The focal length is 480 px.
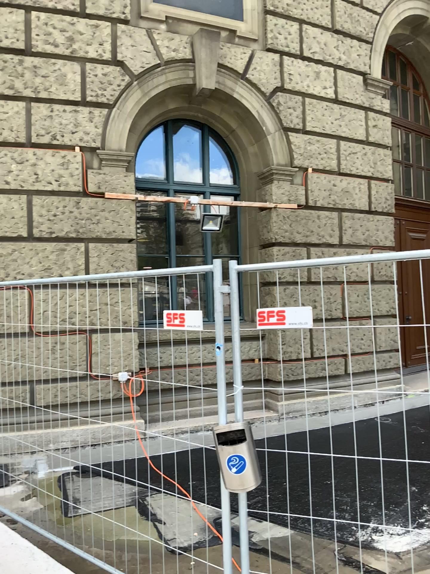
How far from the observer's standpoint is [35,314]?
135 inches

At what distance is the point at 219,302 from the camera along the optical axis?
2338 millimetres

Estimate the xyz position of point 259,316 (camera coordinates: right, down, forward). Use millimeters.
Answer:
(215, 151, 2344)

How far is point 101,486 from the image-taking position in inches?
166

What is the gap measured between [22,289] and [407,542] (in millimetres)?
3055

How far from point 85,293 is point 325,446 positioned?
6.06 ft

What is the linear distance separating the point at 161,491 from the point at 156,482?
0.10 metres

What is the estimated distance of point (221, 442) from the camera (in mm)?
2170

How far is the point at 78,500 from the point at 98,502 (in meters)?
0.18

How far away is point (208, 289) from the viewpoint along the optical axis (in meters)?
2.38

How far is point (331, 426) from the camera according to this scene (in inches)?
86.7

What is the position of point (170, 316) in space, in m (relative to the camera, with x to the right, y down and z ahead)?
(-0.24, 0.16, 2.55)

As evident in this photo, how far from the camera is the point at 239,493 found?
7.34 feet

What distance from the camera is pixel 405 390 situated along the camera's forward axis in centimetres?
209

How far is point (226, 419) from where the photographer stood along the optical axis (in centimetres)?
232

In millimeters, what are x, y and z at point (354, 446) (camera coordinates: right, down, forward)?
(629, 733, 2178)
